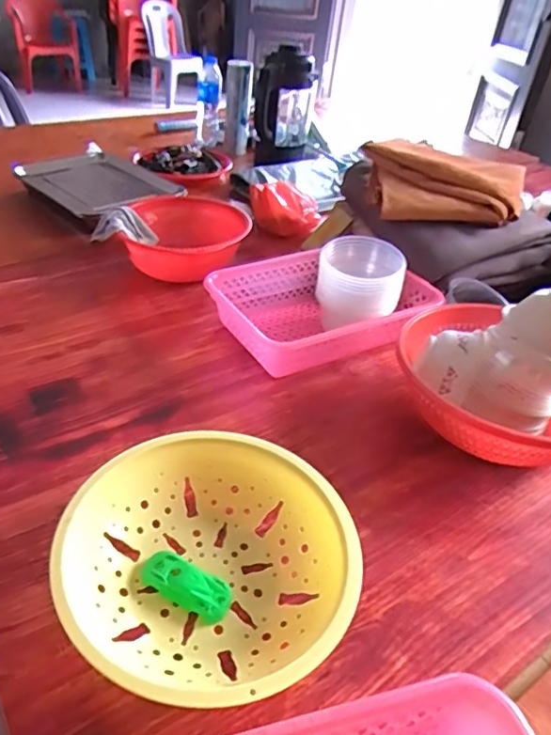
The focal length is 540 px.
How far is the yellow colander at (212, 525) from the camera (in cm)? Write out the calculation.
Edge pixels: (48, 569), (363, 569)
True size ≈ 27.9 cm
Size in the image = 363 − 48 = 315 px
Distance = focal length × true size ÷ size in the image = 540 × 27.9 ÷ 315 = 47.8 cm
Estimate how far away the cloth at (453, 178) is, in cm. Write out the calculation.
Edge pixels: (370, 178), (524, 187)
True size ≈ 26.1 cm
Size in the image = √((524 − 370)² + (187 − 178)²) = 154 px
Distance = focal length × true size ÷ size in the image = 540 × 26.1 ÷ 154 = 91.5 cm
